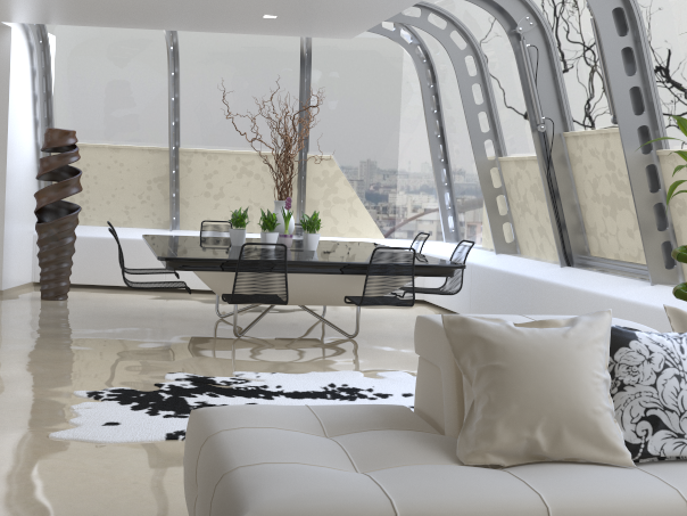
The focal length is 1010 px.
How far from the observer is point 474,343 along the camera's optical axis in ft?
11.4

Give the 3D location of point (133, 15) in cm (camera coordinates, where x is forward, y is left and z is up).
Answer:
(967, 202, 233)

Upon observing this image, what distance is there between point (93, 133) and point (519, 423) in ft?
32.1

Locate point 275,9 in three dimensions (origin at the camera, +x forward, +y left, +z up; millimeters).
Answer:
(8944, 604, 2216)

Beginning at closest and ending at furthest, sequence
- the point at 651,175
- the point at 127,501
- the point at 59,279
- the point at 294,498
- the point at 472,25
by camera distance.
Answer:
the point at 294,498 → the point at 127,501 → the point at 651,175 → the point at 472,25 → the point at 59,279

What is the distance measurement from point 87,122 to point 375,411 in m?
9.06

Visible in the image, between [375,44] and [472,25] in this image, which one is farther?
[375,44]

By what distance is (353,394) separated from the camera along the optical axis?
6586mm

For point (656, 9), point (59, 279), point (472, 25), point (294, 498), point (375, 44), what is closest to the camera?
point (294, 498)

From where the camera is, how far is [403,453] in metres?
3.36

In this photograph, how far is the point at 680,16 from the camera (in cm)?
679

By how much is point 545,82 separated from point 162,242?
12.4ft

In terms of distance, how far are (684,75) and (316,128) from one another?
5806 millimetres

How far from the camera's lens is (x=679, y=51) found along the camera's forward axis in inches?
272

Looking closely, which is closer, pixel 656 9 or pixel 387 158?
pixel 656 9

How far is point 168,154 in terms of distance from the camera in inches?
478

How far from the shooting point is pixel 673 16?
687cm

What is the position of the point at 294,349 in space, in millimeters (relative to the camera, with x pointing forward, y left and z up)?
(8355, 405, -746)

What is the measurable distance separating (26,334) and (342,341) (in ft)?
8.75

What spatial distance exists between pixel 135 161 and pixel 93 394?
6.33 metres

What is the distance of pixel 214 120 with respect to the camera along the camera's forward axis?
12.1 meters

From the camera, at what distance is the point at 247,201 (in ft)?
40.5

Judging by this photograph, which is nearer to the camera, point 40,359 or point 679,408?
point 679,408
